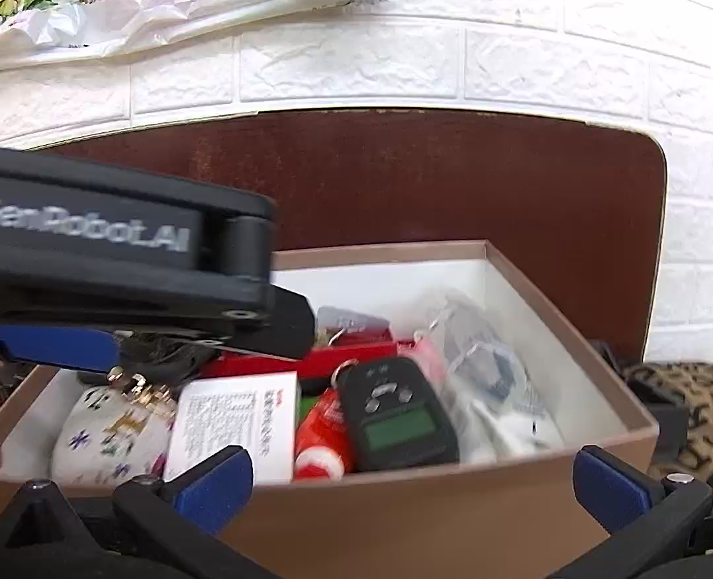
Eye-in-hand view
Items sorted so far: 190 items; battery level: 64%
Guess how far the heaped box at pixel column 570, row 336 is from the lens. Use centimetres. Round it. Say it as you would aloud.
twenty-four centimetres
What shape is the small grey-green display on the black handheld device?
Roughly rectangular
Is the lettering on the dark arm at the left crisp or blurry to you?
The lettering on the arm looks blurry.
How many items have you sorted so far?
I have sorted 190 items so far.
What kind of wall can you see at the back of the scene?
The wall at the back is white with a raised brick pattern.
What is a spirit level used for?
A spirit level is used to check whether a surface is perfectly horizontal or vertical.
